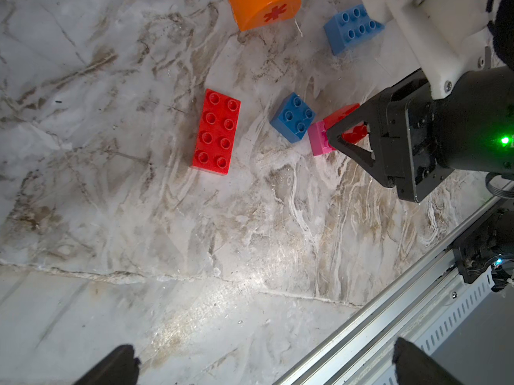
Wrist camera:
To get the tool pointing straight at the red square seen at (213, 151), which way do I go and by how much?
45 millimetres left; 26 millimetres up.
Vertically, in the gripper's view, how far is the small blue brick seen at (351, 27) from the jaws' center line?
123 millimetres up.
Do I correct left or right to get aligned with the small blue brick seen at (351, 27)?
Right.
how far ahead of the gripper tips is the small blue brick seen at (351, 27) along its axis
269 millimetres.
tcp to the red square seen at (213, 151) along the approach axis, how far
161 millimetres.
